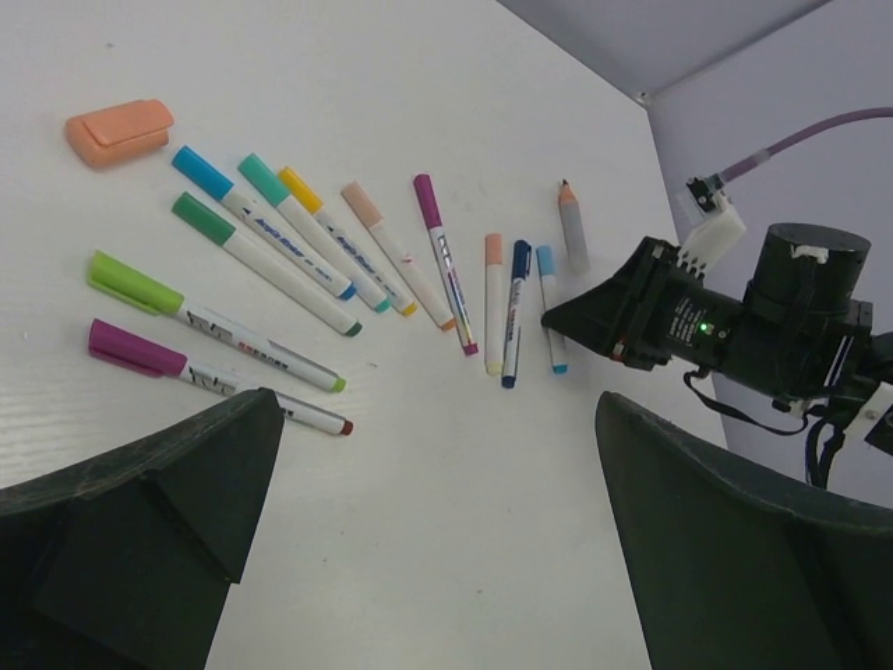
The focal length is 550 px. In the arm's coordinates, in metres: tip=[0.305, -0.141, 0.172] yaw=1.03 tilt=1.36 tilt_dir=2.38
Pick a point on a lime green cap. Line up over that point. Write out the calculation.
Lime green cap: at (109, 275)
Going straight down, the gripper lands at: (201, 462)
Error right in the picture: about -0.059 m
Error up in the picture: about 0.074 m
Picture right, in the arm's axes = (cos(yaw), sin(yaw)) = (cos(1.03), sin(1.03)) = (0.515, 0.857)
Picture up, in the arm's axes = (-sin(yaw), cos(yaw)) = (-0.857, 0.515)
Move = error right * picture right + error up * picture up = -0.059 * (0.515, 0.857) + 0.074 * (-0.857, 0.515) = (-0.094, -0.012) m
Goal = tip + move = (0.305, -0.141) + (-0.094, -0.012) = (0.211, -0.153) m
Length of the move = sqrt((-0.094)^2 + (-0.012)^2) = 0.095 m
Lined up already (within 0.02 m)? 0.095 >= 0.02, so no
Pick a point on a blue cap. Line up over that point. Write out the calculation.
Blue cap: at (187, 161)
Going straight down, the gripper lands at: (201, 462)
Error right in the picture: about -0.038 m
Error up in the picture: about 0.150 m
Picture right, in the arm's axes = (cos(yaw), sin(yaw)) = (cos(1.03), sin(1.03)) = (0.515, 0.857)
Picture up, in the arm's axes = (-sin(yaw), cos(yaw)) = (-0.857, 0.515)
Move = error right * picture right + error up * picture up = -0.038 * (0.515, 0.857) + 0.150 * (-0.857, 0.515) = (-0.148, 0.045) m
Goal = tip + move = (0.305, -0.141) + (-0.148, 0.045) = (0.157, -0.096) m
Length of the move = sqrt((-0.148)^2 + 0.045^2) = 0.155 m
Lined up already (within 0.02 m)? 0.155 >= 0.02, so no
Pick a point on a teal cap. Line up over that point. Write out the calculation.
Teal cap: at (253, 168)
Going straight down, the gripper lands at: (201, 462)
Error right in the picture: about -0.004 m
Error up in the picture: about 0.164 m
Picture right, in the arm's axes = (cos(yaw), sin(yaw)) = (cos(1.03), sin(1.03)) = (0.515, 0.857)
Picture up, in the arm's axes = (-sin(yaw), cos(yaw)) = (-0.857, 0.515)
Move = error right * picture right + error up * picture up = -0.004 * (0.515, 0.857) + 0.164 * (-0.857, 0.515) = (-0.143, 0.081) m
Goal = tip + move = (0.305, -0.141) + (-0.143, 0.081) = (0.162, -0.060) m
Length of the move = sqrt((-0.143)^2 + 0.081^2) = 0.164 m
Lined up already (within 0.02 m)? 0.164 >= 0.02, so no
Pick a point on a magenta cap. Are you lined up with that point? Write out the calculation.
Magenta cap: at (109, 342)
Going straight down, the gripper lands at: (201, 462)
Error right in the picture: about -0.052 m
Error up in the picture: about 0.044 m
Picture right, in the arm's axes = (cos(yaw), sin(yaw)) = (cos(1.03), sin(1.03)) = (0.515, 0.857)
Picture up, in the arm's axes = (-sin(yaw), cos(yaw)) = (-0.857, 0.515)
Move = error right * picture right + error up * picture up = -0.052 * (0.515, 0.857) + 0.044 * (-0.857, 0.515) = (-0.064, -0.022) m
Goal = tip + move = (0.305, -0.141) + (-0.064, -0.022) = (0.241, -0.163) m
Length of the move = sqrt((-0.064)^2 + (-0.022)^2) = 0.068 m
Lined up (within 0.02 m)? 0.068 >= 0.02, so no
